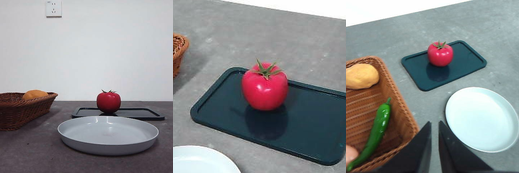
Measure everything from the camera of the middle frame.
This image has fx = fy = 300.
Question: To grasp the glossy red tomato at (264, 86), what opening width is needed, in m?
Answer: Probably around 0.078 m.

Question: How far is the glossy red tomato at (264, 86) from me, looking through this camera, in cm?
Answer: The depth is 47.2 cm.

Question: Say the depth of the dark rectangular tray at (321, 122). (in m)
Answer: Somewhere near 0.491 m.

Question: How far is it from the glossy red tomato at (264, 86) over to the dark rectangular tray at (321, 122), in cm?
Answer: They're about 11.2 cm apart.

